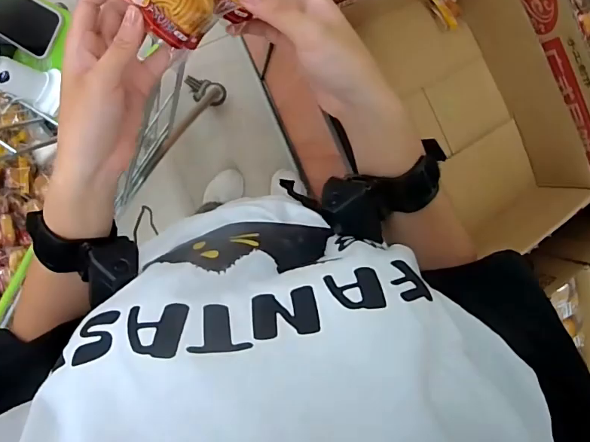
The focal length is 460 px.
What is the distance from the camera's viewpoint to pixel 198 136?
4.311ft

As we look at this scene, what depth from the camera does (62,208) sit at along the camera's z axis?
0.28m

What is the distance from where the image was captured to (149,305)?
25.0cm

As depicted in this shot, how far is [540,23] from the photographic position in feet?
1.73

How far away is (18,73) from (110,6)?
0.31 m

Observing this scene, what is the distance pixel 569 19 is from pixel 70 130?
0.57 metres

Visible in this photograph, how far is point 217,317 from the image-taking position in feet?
0.80

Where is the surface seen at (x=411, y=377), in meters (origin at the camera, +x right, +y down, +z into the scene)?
(0.057, 0.077, 0.211)

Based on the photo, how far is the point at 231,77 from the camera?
1.25m

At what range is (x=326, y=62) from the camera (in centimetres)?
27.0

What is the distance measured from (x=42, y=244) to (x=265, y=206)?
227mm

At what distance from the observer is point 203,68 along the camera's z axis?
123.8 cm

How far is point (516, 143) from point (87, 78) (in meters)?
0.68

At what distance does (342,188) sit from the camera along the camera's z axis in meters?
0.33

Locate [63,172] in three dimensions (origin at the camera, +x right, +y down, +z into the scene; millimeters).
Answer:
(-144, -26, 264)

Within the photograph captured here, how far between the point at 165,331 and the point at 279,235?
14.0cm

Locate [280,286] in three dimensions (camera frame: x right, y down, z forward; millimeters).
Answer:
(-8, 38, 269)
